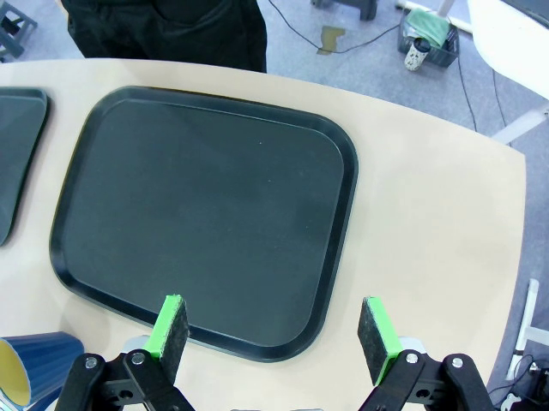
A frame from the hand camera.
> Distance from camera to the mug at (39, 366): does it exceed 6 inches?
Yes.
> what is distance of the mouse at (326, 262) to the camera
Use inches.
Not in frame.
